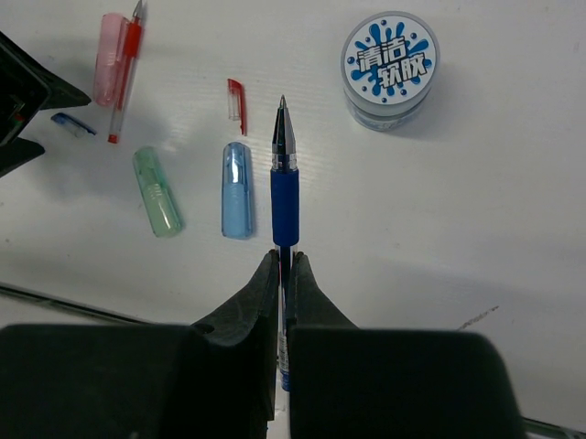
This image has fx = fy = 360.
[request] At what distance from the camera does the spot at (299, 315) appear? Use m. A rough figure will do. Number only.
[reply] 0.08
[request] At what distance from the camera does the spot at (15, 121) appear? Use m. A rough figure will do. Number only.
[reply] 0.26
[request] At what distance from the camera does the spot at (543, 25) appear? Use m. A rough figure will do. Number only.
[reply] 0.28
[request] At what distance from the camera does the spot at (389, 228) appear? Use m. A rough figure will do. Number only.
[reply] 0.30
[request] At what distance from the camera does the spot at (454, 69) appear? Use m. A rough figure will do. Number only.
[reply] 0.29
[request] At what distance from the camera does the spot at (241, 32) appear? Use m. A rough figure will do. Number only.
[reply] 0.32
